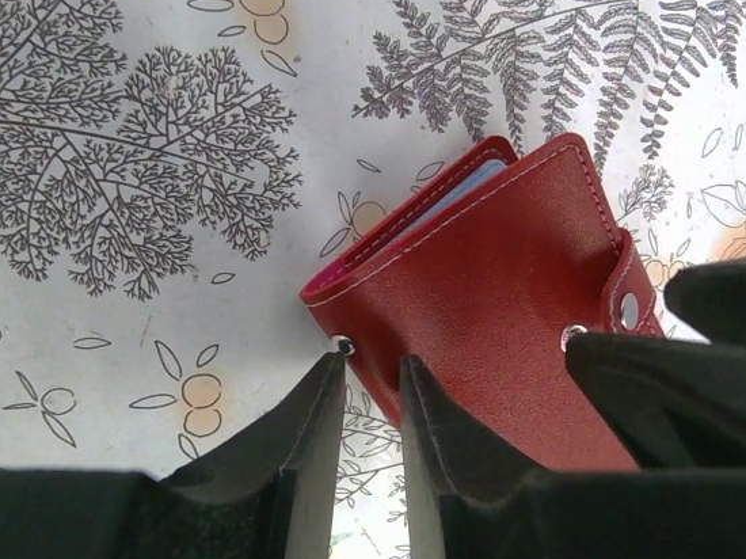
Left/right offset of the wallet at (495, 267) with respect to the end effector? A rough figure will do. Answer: Right by 3 cm
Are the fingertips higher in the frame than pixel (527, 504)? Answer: Yes
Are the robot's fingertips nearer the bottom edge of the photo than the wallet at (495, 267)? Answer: Yes
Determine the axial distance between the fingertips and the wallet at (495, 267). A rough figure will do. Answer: About 2 cm
